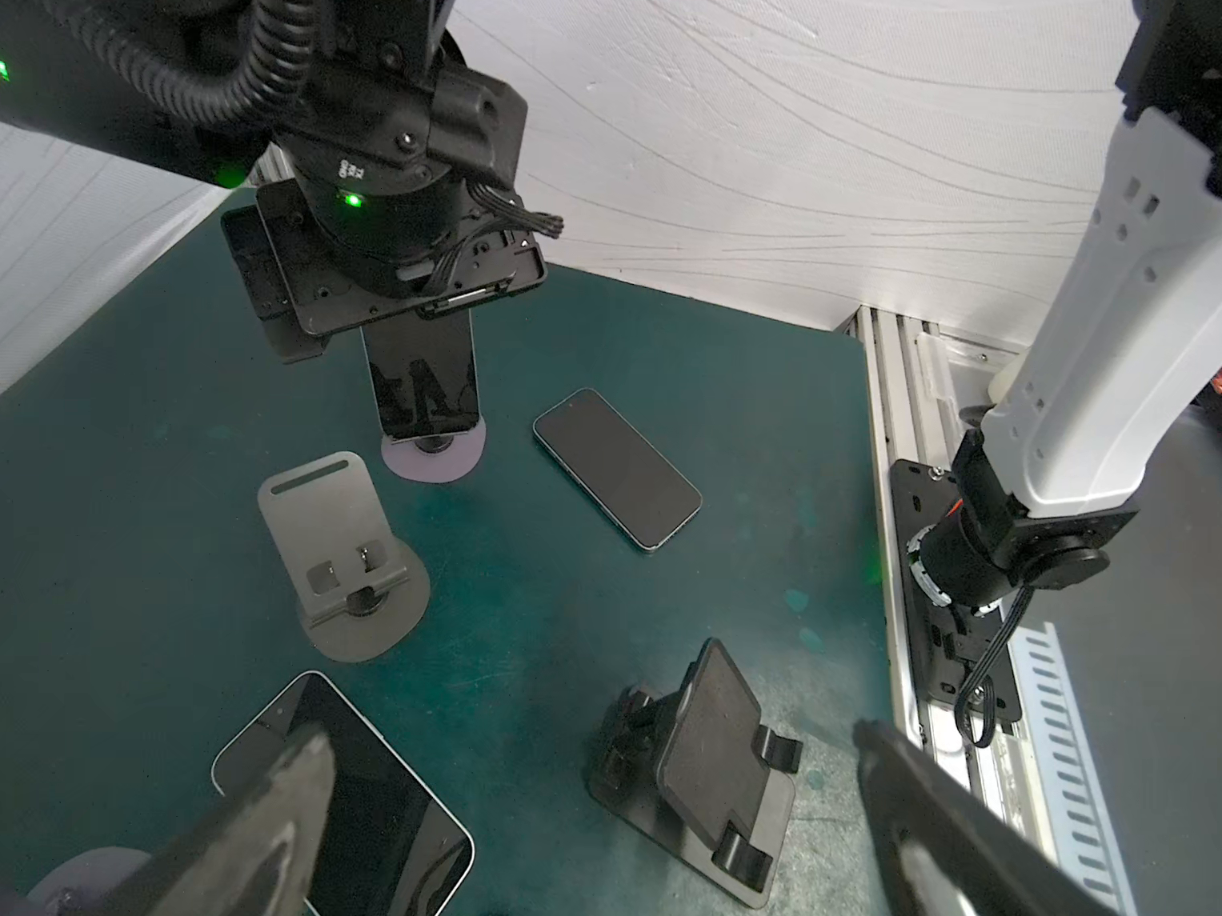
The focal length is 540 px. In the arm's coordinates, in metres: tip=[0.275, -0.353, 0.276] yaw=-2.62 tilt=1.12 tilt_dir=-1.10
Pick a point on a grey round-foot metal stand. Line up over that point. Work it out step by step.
Grey round-foot metal stand: at (349, 638)
Going straight down, the gripper lands at: (546, 850)
Gap right in the picture ≈ -0.135 m
Gap up in the picture ≈ 0.109 m
Picture right, in the arm's axes = (cos(yaw), sin(yaw)) = (cos(-2.62), sin(-2.62)) = (-0.867, -0.498)
Picture up, in the arm's axes = (-sin(yaw), cos(yaw)) = (0.498, -0.867)
Move = gap right * picture right + gap up * picture up = -0.135 * (-0.867, -0.498) + 0.109 * (0.498, -0.867) = (0.171, -0.027) m
Goal = tip + move = (0.275, -0.353) + (0.171, -0.027) = (0.446, -0.380) m
Length of the move = sqrt(0.171^2 + (-0.027)^2) = 0.173 m
Lined up to begin with (within 0.02 m)? 0.173 >= 0.02, so no
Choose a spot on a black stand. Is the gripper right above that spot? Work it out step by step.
Black stand: at (691, 767)
Going straight down, the gripper lands at: (546, 850)
Gap right in the picture ≈ 0.060 m
Gap up in the picture ≈ 0.023 m
Picture right, in the arm's axes = (cos(yaw), sin(yaw)) = (cos(-2.62), sin(-2.62)) = (-0.867, -0.498)
Picture up, in the arm's axes = (-sin(yaw), cos(yaw)) = (0.498, -0.867)
Move = gap right * picture right + gap up * picture up = 0.060 * (-0.867, -0.498) + 0.023 * (0.498, -0.867) = (-0.041, -0.050) m
Goal = tip + move = (0.275, -0.353) + (-0.041, -0.050) = (0.234, -0.403) m
Length of the move = sqrt((-0.041)^2 + (-0.050)^2) = 0.065 m
Lined up (within 0.02 m)? 0.065 >= 0.02, so no
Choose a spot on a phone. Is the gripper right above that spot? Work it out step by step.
Phone: at (589, 438)
Going straight down, the gripper lands at: (546, 850)
Gap right in the picture ≈ 0.023 m
Gap up in the picture ≈ 0.275 m
Picture right, in the arm's axes = (cos(yaw), sin(yaw)) = (cos(-2.62), sin(-2.62)) = (-0.867, -0.498)
Picture up, in the arm's axes = (-sin(yaw), cos(yaw)) = (0.498, -0.867)
Move = gap right * picture right + gap up * picture up = 0.023 * (-0.867, -0.498) + 0.275 * (0.498, -0.867) = (0.117, -0.250) m
Goal = tip + move = (0.275, -0.353) + (0.117, -0.250) = (0.392, -0.603) m
Length of the move = sqrt(0.117^2 + (-0.250)^2) = 0.276 m
Lined up (within 0.02 m)? 0.276 >= 0.02, so no
